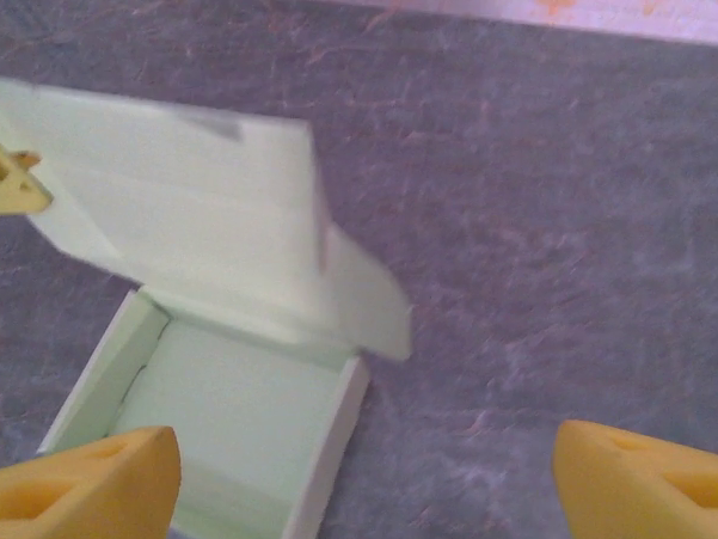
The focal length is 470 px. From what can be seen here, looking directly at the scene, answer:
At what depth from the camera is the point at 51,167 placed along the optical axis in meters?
0.21

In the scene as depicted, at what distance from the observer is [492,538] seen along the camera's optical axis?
0.23 m

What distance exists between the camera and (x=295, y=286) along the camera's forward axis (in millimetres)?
210

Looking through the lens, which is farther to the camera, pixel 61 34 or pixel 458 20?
pixel 61 34

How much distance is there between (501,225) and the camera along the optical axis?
12.43 inches

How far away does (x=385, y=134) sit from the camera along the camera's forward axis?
1.220 feet

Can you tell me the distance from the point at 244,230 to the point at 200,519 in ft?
0.55

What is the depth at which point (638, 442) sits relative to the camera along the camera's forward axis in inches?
3.11

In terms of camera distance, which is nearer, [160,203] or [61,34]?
[160,203]

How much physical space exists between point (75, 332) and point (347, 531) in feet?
0.76

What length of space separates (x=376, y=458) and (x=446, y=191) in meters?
0.19

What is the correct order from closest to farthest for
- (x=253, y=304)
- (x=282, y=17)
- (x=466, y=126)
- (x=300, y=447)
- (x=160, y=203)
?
(x=160, y=203) → (x=253, y=304) → (x=300, y=447) → (x=466, y=126) → (x=282, y=17)

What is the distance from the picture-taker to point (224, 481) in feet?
0.86

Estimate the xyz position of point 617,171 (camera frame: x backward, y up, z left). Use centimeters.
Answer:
(-32.1, 6.8, -18.0)

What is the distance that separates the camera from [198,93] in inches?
17.07

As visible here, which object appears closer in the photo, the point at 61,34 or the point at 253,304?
the point at 253,304

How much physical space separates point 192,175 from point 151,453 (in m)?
0.12

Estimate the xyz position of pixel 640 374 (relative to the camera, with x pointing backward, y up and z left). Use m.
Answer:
(-0.256, -0.058, -0.157)

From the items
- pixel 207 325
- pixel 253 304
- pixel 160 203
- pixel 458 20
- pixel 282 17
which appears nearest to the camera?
pixel 160 203

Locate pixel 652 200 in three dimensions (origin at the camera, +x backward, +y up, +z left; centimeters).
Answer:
(-30.6, 4.6, -19.5)

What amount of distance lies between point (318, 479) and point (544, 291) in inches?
6.80

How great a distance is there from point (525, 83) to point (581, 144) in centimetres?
7.6

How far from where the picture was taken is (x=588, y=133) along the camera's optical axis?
341 millimetres
